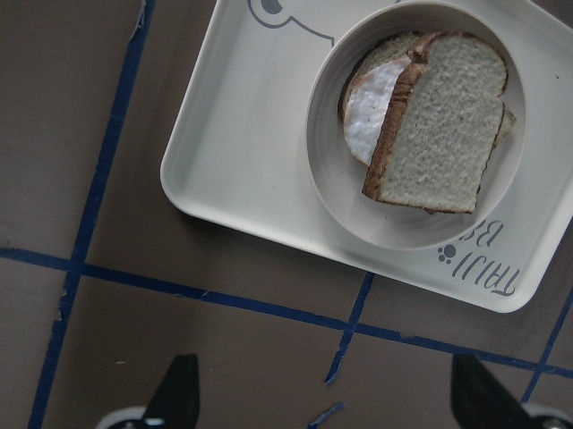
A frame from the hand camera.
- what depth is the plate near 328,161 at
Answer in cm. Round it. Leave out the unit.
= 37
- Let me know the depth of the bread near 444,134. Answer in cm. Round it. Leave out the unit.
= 32
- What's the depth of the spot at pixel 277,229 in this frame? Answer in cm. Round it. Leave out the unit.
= 39
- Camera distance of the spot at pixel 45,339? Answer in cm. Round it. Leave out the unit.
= 38
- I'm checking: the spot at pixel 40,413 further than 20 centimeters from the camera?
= yes
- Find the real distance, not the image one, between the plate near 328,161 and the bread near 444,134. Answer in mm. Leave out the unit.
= 100
